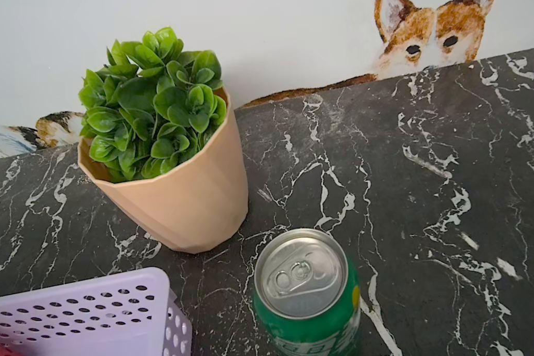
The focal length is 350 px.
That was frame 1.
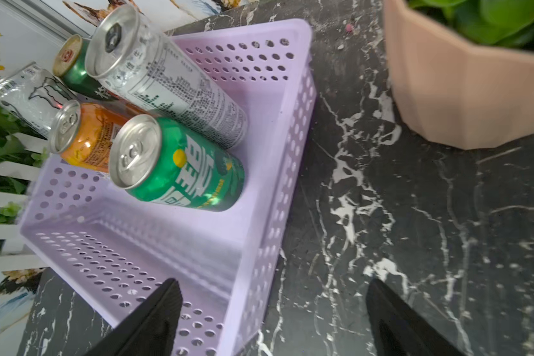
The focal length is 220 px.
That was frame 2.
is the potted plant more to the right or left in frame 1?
left
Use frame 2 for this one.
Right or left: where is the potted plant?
right
